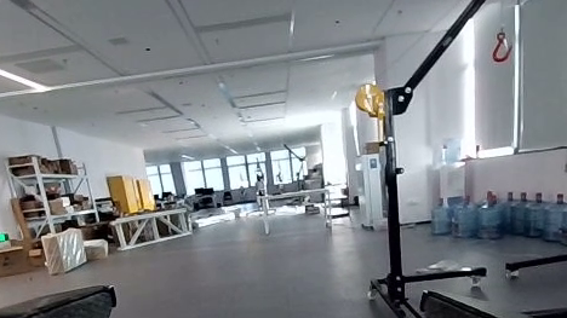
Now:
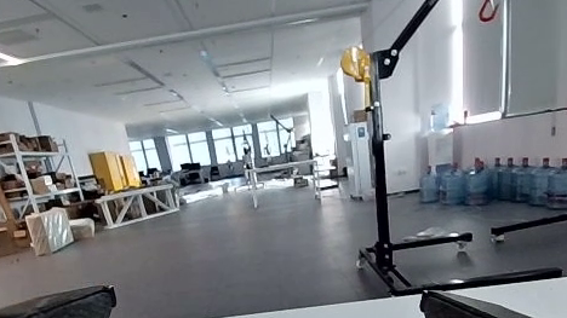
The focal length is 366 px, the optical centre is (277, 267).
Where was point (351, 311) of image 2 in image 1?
out of view
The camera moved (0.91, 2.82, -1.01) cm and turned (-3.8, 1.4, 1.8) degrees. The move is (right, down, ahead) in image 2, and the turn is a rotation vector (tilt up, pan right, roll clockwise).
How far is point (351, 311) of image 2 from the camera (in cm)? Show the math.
Match in image 1: out of view, so can't triangulate
Estimated depth ≈ 45.4 cm
